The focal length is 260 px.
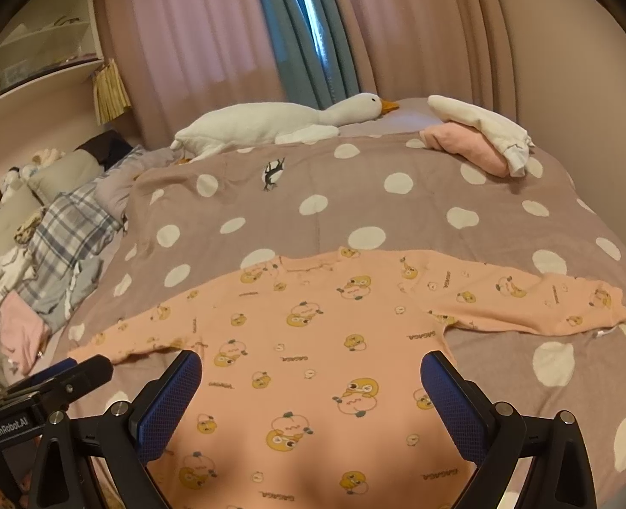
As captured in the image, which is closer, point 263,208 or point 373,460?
point 373,460

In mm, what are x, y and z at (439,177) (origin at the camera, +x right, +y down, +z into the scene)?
(290, -183, 546)

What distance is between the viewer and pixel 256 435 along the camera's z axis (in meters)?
0.226

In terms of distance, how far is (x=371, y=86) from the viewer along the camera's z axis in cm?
112.7

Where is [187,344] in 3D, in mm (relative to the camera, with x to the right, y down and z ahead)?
(-188, 130, 348)

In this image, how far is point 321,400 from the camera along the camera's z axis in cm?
24.9

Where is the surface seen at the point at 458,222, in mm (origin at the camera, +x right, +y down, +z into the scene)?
(267, -64, 436)

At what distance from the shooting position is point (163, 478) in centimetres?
18.2

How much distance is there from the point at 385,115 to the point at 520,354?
105.1cm

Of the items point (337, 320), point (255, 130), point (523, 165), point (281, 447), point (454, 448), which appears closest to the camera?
point (454, 448)

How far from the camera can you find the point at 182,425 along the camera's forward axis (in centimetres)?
24.1

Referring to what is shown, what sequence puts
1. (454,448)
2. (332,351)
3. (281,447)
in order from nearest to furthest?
(454,448) → (281,447) → (332,351)

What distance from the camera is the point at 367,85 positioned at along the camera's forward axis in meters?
1.131

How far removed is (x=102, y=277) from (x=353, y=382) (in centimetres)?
79.4

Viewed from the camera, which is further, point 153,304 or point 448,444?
point 153,304

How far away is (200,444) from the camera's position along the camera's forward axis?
218mm

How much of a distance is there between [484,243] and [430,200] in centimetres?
16.5

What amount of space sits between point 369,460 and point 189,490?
0.638 ft

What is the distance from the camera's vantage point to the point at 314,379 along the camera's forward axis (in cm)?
27.1

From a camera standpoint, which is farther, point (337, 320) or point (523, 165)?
point (523, 165)

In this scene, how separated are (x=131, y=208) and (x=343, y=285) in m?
0.773

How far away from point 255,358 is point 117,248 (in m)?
0.805

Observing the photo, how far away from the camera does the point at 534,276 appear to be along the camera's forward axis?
297mm
